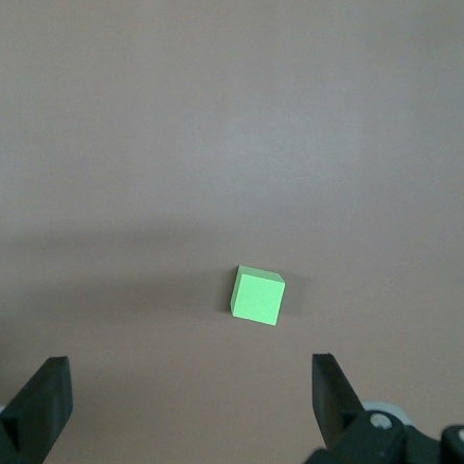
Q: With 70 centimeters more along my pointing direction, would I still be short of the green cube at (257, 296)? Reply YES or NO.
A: NO
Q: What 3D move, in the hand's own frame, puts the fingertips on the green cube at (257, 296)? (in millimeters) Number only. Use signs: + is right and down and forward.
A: 66, 97, 375
